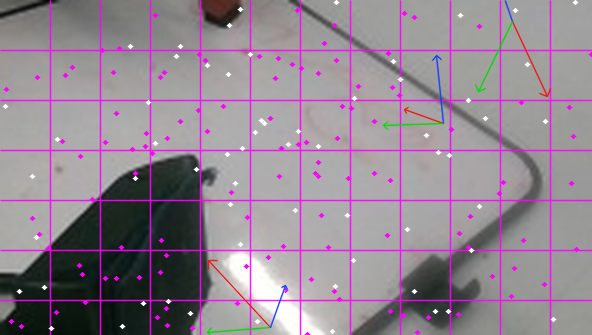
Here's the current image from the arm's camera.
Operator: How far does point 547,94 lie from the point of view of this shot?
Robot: 0.279m
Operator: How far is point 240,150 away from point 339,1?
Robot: 0.117m
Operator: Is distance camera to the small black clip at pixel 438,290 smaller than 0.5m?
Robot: yes
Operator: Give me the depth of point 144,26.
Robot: 0.289m
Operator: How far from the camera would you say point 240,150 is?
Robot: 0.239m
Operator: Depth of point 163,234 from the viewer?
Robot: 0.083m
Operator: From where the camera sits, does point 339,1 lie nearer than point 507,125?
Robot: no
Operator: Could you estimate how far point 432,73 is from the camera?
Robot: 0.284m
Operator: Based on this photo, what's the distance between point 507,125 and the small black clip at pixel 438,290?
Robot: 0.093m
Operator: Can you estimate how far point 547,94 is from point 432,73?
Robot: 0.050m
